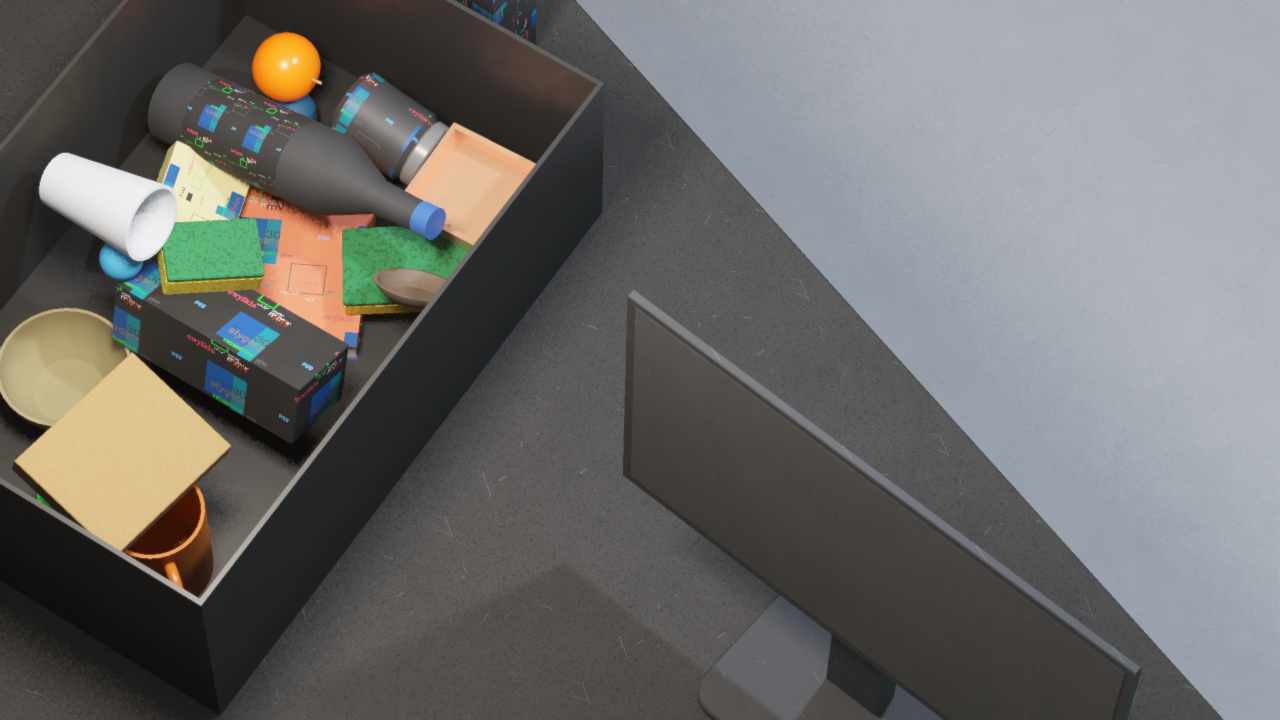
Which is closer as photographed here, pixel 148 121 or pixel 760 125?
pixel 148 121

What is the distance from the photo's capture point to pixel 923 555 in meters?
3.276

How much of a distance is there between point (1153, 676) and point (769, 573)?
37.0 cm

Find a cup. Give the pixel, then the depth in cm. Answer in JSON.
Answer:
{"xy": [111, 204], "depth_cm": 361.2}

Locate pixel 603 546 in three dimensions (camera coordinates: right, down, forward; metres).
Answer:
(-0.032, 0.163, 3.691)

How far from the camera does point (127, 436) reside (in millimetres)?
3572

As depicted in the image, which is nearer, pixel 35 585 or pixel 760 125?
pixel 35 585

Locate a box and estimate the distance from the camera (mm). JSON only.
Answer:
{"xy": [234, 350], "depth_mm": 3638}

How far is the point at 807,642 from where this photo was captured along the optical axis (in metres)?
3.639

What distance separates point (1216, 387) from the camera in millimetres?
4809

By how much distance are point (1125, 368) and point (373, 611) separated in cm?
141.8

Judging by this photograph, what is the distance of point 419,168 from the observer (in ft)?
12.451

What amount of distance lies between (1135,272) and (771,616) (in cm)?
135.2

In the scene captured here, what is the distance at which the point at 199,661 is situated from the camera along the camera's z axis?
3.527 metres

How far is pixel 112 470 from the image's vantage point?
11.671ft

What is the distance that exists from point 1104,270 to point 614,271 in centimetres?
119.6

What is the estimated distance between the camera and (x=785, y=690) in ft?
11.865

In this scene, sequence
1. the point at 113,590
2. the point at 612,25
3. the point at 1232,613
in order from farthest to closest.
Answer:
1. the point at 612,25
2. the point at 1232,613
3. the point at 113,590

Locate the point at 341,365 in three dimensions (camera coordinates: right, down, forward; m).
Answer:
(-0.260, 0.005, 3.672)
